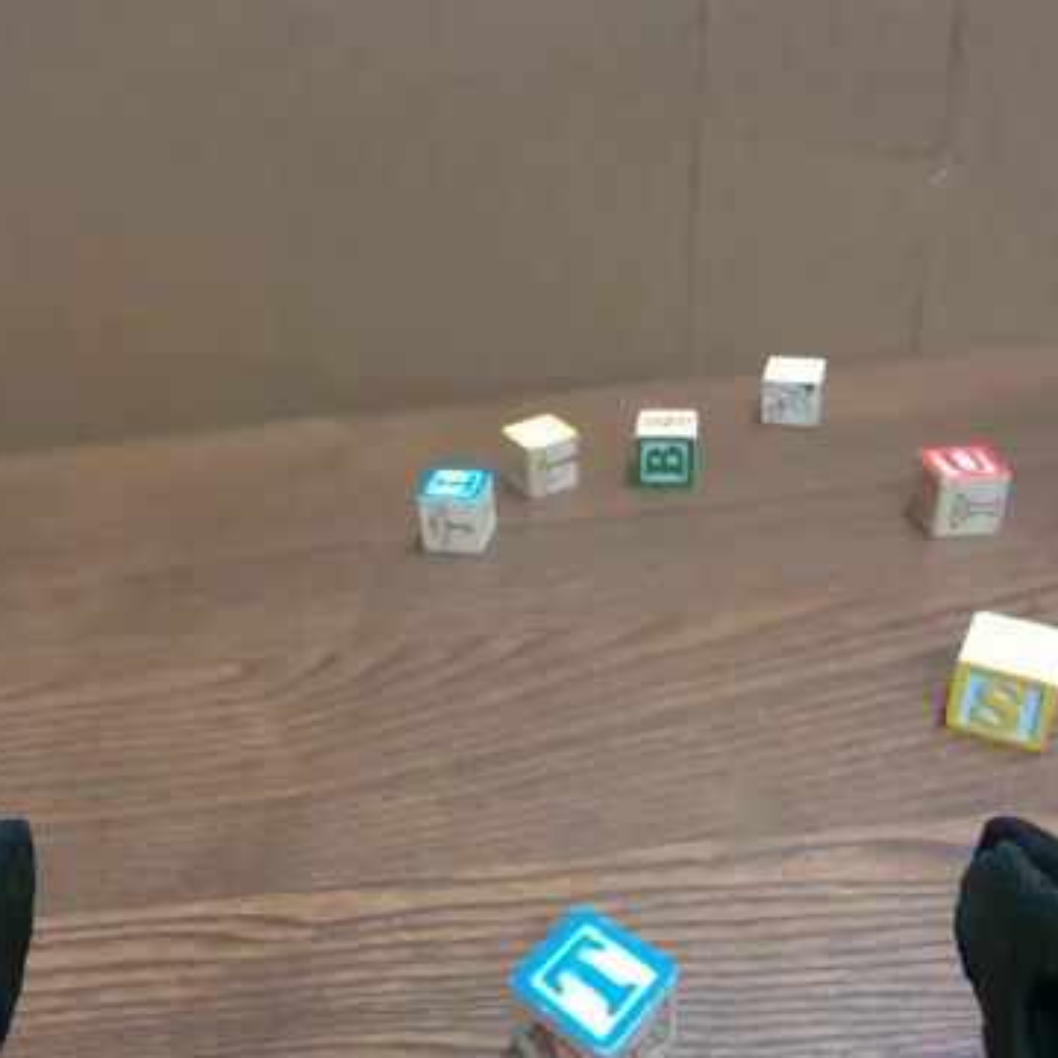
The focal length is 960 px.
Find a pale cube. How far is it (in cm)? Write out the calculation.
Pixel: (1012, 665)
Opposite edges: (994, 738), (1023, 621)
Span in pixels = sqrt((1023 - 994)^2 + (738 - 621)^2) = 121 px
Real span ≈ 4.1 cm
Depth = focal length * real span / span in pixels = 960 * 4.1 / 121 = 32.5 cm
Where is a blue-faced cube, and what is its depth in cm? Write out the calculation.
Pixel: (592, 985)
Opposite edges: (512, 983), (674, 983)
Span in pixels = 674 - 512 = 162 px
Real span ≈ 3.9 cm
Depth = focal length * real span / span in pixels = 960 * 3.9 / 162 = 23.1 cm
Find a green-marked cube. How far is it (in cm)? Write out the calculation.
Pixel: (665, 424)
Opposite edges: (665, 409), (665, 486)
Span in pixels = 486 - 409 = 77 px
Real span ≈ 4.0 cm
Depth = focal length * real span / span in pixels = 960 * 4.0 / 77 = 49.9 cm
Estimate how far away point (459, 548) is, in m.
0.464
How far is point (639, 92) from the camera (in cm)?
54.5
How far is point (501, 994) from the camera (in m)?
0.262
